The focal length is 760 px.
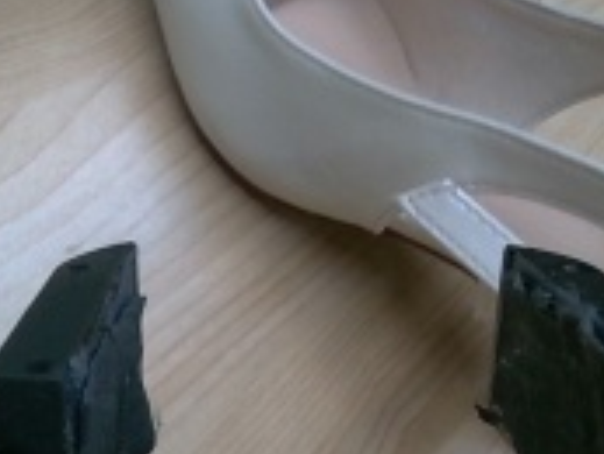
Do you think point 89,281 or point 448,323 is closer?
point 89,281

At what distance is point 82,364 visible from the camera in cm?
7.6

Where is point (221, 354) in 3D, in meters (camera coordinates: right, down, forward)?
(-0.019, 0.030, 0.177)

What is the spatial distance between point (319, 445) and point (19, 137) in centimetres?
10.2

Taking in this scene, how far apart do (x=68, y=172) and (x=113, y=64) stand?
35 mm

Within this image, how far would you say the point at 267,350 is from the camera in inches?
7.20

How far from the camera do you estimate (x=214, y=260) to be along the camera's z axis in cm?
18.7

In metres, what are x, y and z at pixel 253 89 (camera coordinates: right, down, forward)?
(-0.012, -0.031, 0.176)

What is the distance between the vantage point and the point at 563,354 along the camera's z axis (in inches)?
3.48

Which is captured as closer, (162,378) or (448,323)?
(162,378)

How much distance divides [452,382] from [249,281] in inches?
2.48

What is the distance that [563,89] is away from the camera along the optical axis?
0.640 ft

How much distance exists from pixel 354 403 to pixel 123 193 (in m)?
0.077

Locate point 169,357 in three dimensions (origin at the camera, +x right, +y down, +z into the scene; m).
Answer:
(-0.030, 0.030, 0.170)

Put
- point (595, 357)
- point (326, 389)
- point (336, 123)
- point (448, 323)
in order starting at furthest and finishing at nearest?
point (448, 323), point (326, 389), point (336, 123), point (595, 357)

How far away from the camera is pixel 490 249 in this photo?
0.134 m

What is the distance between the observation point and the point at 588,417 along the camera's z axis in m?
0.083

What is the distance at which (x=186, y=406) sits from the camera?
0.549 ft

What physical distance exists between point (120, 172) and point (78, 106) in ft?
0.065

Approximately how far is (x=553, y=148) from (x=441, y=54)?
8.4cm

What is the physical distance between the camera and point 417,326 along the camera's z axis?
8.18 inches

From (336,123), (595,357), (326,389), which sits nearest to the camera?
(595,357)
